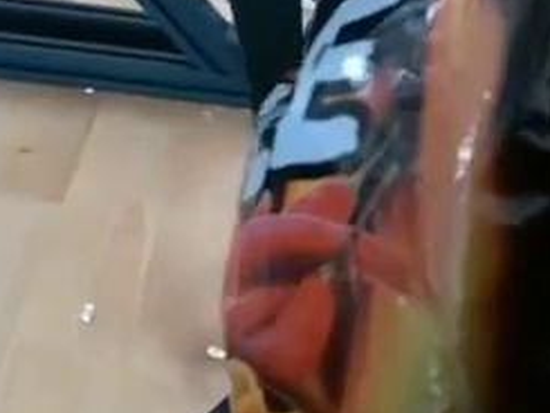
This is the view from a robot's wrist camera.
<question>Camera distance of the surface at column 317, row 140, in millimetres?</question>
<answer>69mm</answer>
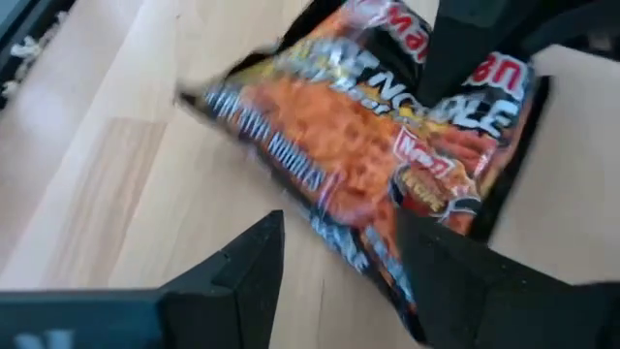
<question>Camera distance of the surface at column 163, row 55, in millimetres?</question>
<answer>193mm</answer>
